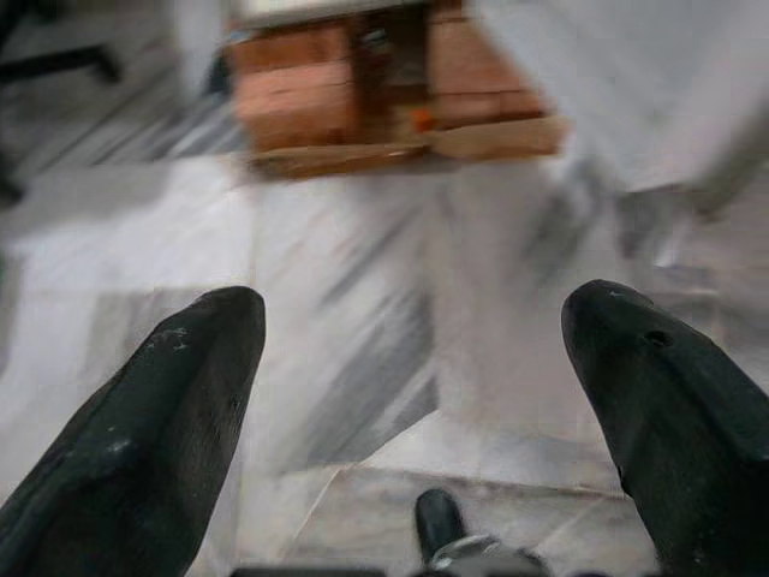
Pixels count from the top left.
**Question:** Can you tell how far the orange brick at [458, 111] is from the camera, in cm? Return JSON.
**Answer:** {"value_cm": 82.0}

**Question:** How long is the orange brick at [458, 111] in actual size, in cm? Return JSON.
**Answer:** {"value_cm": 10.8}

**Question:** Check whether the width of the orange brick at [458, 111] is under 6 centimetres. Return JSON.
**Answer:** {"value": true}

